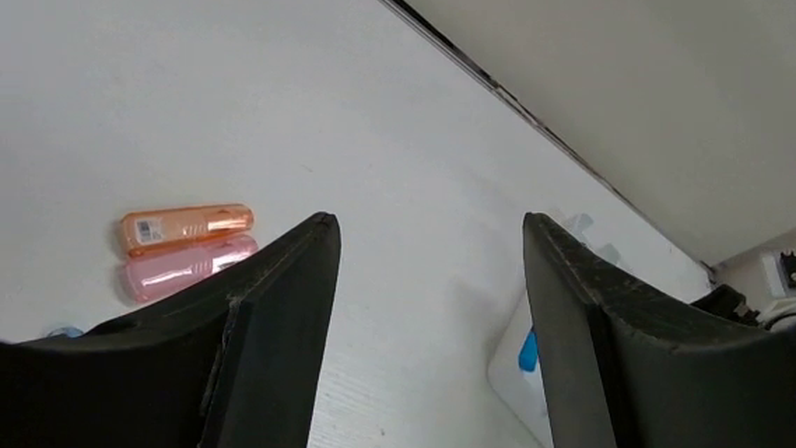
How much space is there between your fingertips and the pink highlighter? (in mm) Digits only. 246
